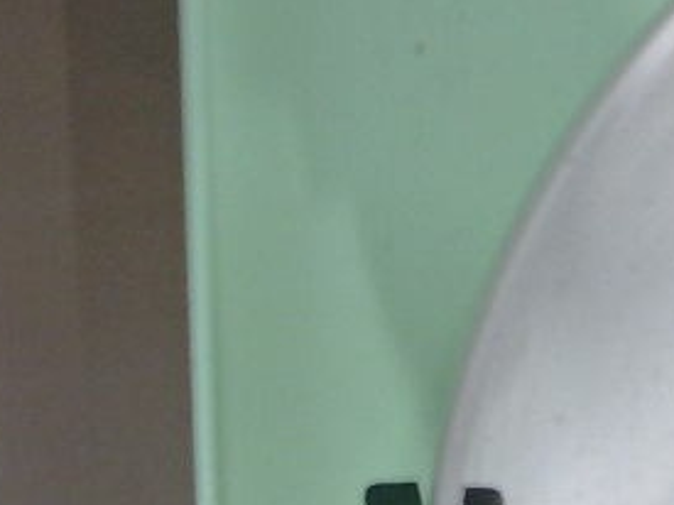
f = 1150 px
Which object has the greater depth, pixel x=140, y=109 or the plate located at x=636, y=388?

Pixel x=140, y=109

At what distance from the camera does pixel x=616, y=327 appear? Report lengths in cm. Roughly is fine.

~17 cm

What's the distance to pixel x=574, y=324 from the camera position? Report lengths in cm. Roughly is fine.

~17 cm

What distance separates pixel x=96, y=454 from the camera? Report lengths in cm. Roughly is fine.

~22 cm

I want to know how far pixel x=481, y=158 is from the camera. Report lengths in cm. Roughly is fine.

~24 cm

